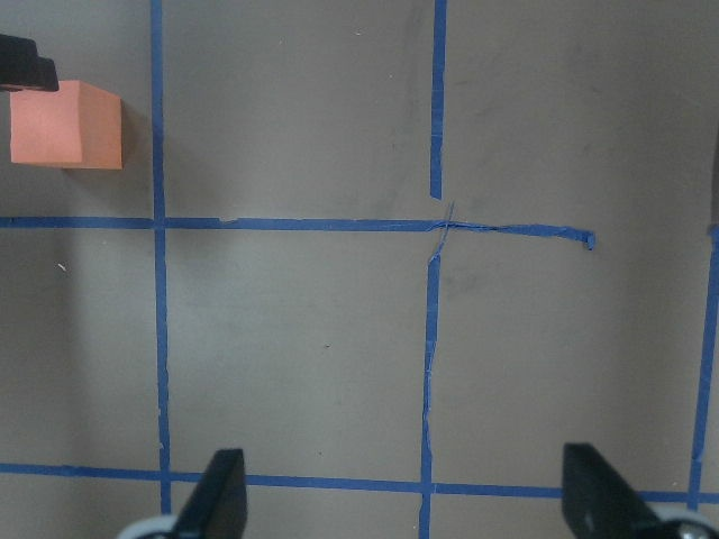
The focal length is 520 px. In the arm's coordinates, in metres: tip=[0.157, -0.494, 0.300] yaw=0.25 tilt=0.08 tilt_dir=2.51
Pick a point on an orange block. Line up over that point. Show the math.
Orange block: at (69, 128)
Where the gripper would land: (397, 322)
Offset right in the picture: about -0.251 m
Offset up in the picture: about 0.165 m
Picture right, in the arm's axes = (cos(yaw), sin(yaw)) = (cos(0.25), sin(0.25)) = (0.969, 0.247)
Picture up, in the arm's axes = (-sin(yaw), cos(yaw)) = (-0.247, 0.969)
Move = offset right * picture right + offset up * picture up = -0.251 * (0.969, 0.247) + 0.165 * (-0.247, 0.969) = (-0.284, 0.098) m
Goal = tip + move = (0.157, -0.494) + (-0.284, 0.098) = (-0.127, -0.396) m
Length of the move = sqrt((-0.284)^2 + 0.098^2) = 0.300 m
Lined up before the move (within 0.02 m)? 0.300 >= 0.02, so no
